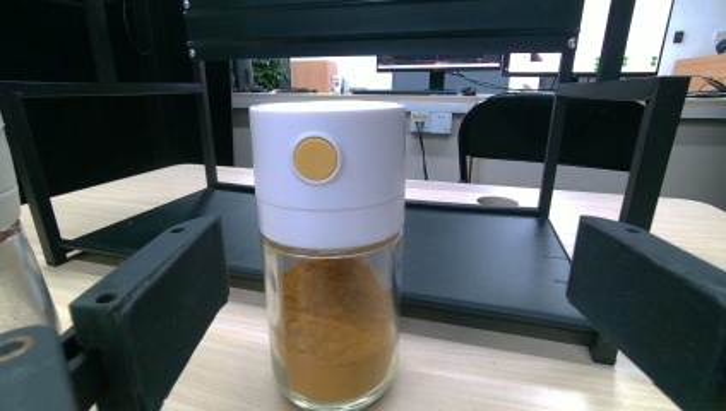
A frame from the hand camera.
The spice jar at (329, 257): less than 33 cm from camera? Yep.
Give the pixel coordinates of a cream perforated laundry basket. Not in this picture.
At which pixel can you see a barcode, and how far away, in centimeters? No barcode in this image.
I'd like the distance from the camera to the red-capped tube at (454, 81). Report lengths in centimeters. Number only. Can't see any red-capped tube.
